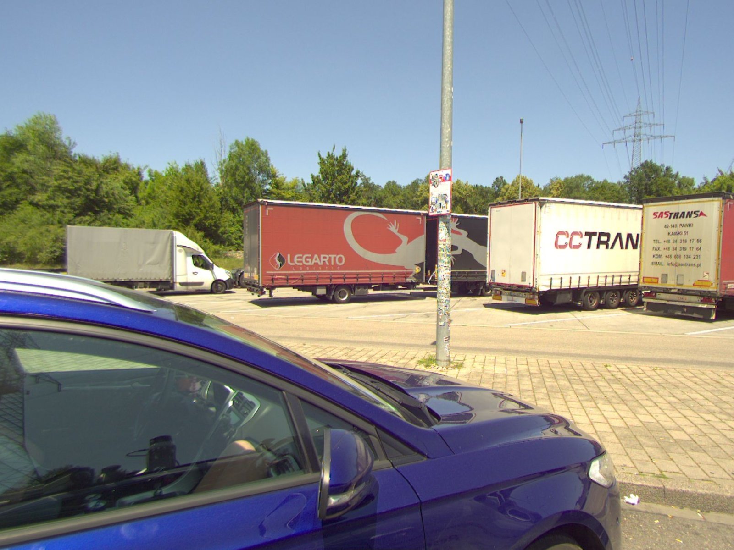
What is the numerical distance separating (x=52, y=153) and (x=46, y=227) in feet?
51.6

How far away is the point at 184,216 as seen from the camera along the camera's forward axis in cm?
3777

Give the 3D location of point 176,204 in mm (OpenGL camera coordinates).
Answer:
(-15098, 5372, -36658)

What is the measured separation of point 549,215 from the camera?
15829 mm

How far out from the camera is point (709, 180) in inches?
1454

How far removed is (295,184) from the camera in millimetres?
45854

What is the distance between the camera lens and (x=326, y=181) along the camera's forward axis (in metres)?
43.9

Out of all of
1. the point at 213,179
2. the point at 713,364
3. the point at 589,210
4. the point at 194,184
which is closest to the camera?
the point at 713,364

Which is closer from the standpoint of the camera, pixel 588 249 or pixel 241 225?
pixel 588 249

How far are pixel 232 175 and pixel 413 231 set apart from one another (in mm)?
27030

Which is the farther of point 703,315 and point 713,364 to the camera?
point 703,315

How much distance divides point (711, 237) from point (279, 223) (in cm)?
1474

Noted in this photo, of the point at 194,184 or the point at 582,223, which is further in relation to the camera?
the point at 194,184

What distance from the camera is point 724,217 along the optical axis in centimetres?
1399

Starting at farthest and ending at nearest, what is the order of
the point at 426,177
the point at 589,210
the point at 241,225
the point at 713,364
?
the point at 241,225
the point at 589,210
the point at 713,364
the point at 426,177

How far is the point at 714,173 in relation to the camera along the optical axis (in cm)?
3733

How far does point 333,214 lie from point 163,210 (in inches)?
1009

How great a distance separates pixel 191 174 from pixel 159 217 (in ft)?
14.1

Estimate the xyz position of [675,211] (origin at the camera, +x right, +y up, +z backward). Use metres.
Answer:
(10.39, 2.07, -14.82)

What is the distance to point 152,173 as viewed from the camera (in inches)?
1817

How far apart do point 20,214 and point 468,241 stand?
34634mm

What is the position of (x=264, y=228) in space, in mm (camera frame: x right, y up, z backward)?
(-3918, 1698, -17545)

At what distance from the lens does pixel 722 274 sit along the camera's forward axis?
1423 centimetres
